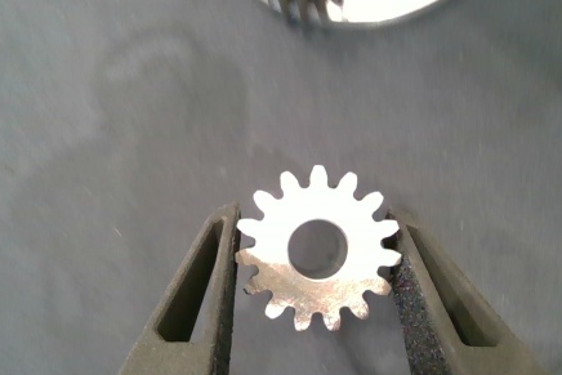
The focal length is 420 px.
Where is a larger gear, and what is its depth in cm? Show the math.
Position in the image: (316, 204)
Opposite edges: (319, 165), (319, 312)
Size in pixels = 312 - 165 = 147 px
Physical size ≈ 3.7 cm
Distance = focal length * physical size / size in pixels = 420 * 3.7 / 147 = 10.6 cm
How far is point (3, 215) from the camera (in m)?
0.196
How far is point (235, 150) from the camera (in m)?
0.188
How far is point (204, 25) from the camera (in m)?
0.189
